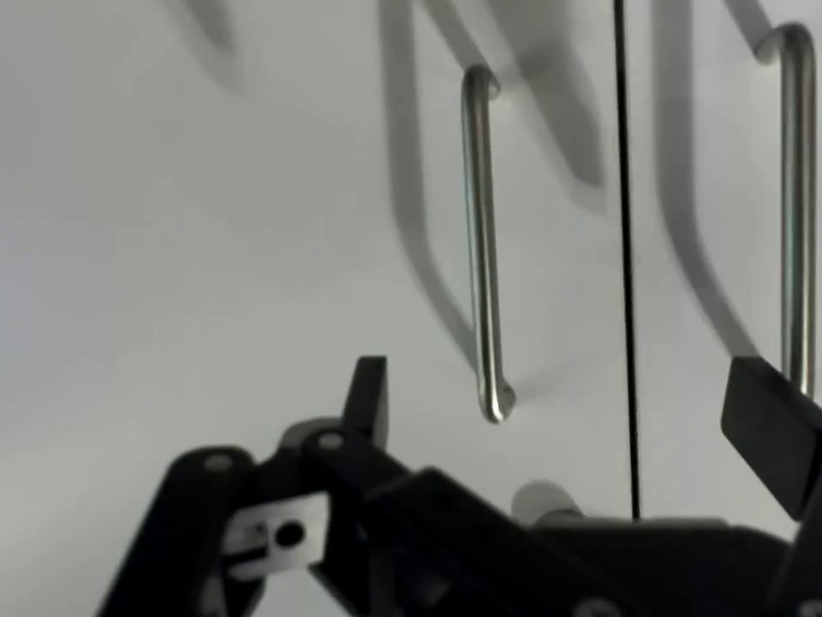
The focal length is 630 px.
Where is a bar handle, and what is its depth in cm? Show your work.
Location: (479, 82)
Opposite edges: (478, 65), (497, 424)
Size in the image = sqrt((497 - 478)^2 + (424 - 65)^2) = 360 px
Real size ≈ 11.1 cm
Depth = focal length * real size / size in the image = 630 * 11.1 / 360 = 19.4 cm
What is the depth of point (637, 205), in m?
0.205
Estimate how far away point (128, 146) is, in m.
0.226
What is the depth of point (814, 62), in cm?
16.8
